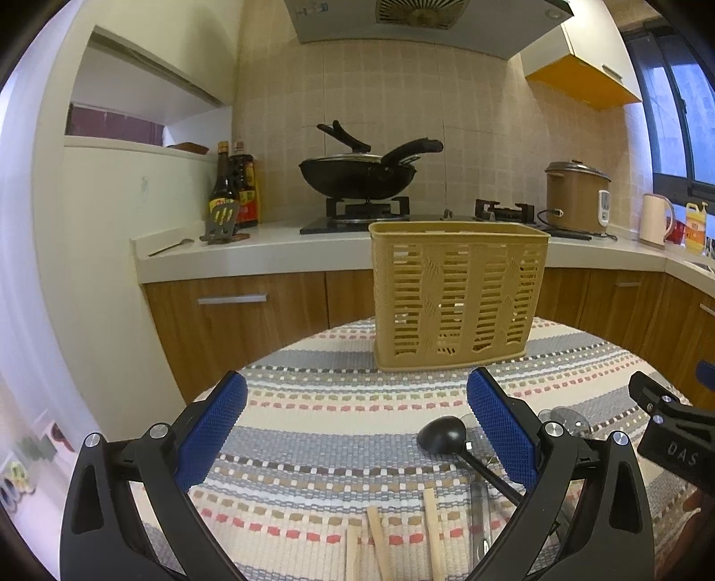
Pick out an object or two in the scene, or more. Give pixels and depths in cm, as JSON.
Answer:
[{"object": "rice cooker", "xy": [576, 197], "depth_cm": 66.2}, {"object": "tan slotted utensil basket", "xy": [458, 295], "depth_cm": 25.0}, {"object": "white counter", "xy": [250, 250], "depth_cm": 43.1}, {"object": "striped cloth", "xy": [321, 402], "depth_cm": 24.7}, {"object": "black spoon", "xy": [442, 436], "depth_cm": 18.4}, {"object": "wok", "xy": [357, 174], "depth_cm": 58.2}]

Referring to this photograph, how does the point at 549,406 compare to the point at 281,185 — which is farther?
the point at 281,185

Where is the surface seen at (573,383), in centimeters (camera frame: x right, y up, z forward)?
(23.9, -9.5, 22.3)

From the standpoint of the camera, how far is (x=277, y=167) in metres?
0.923

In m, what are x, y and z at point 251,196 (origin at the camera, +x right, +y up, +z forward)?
(-0.337, 0.321, 0.792)

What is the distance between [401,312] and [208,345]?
442mm

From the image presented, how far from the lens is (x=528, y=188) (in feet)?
3.098

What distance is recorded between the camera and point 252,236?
55.5 centimetres

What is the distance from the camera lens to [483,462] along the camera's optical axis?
0.548ft

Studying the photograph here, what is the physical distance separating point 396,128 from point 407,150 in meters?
0.558

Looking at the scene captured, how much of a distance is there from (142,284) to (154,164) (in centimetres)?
28.5

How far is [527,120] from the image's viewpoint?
834 mm

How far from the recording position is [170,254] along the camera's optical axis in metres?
0.429

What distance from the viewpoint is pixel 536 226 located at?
2.119 ft

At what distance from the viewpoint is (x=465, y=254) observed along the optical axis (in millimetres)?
232

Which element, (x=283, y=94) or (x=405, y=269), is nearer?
(x=405, y=269)

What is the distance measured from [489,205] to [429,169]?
31.5cm

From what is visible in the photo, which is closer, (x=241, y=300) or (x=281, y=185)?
(x=241, y=300)
